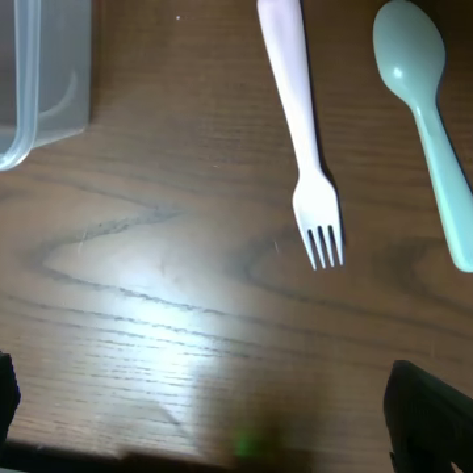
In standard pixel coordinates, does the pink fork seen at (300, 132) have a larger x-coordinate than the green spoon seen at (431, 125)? No
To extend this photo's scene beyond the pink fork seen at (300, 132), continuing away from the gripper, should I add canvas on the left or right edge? Right
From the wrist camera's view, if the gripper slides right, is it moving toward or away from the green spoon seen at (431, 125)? Toward
